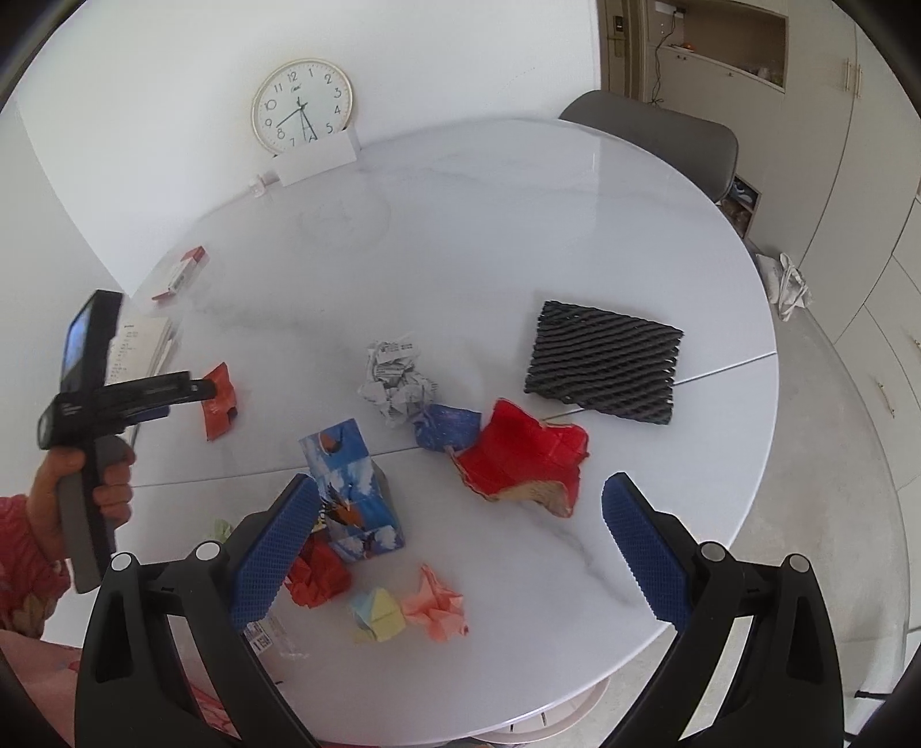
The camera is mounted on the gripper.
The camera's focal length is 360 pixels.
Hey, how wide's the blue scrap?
3.3 cm wide.
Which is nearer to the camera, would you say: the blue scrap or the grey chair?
The blue scrap sits closer.
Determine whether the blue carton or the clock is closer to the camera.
The blue carton, by the look of it.
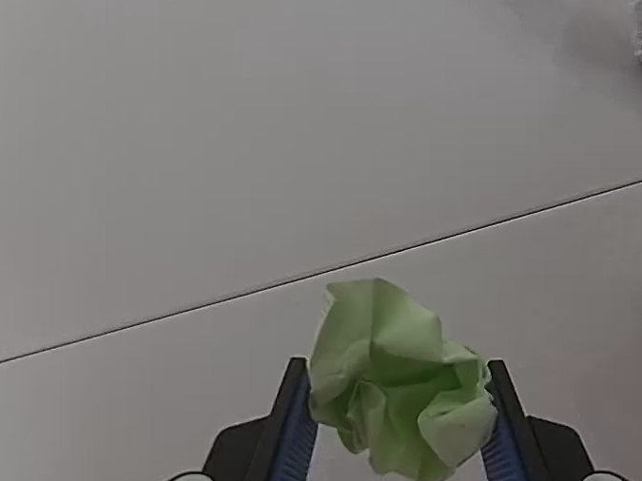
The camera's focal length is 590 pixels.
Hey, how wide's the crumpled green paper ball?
3.8 cm wide.
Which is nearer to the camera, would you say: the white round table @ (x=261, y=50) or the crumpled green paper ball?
The crumpled green paper ball sits closer.
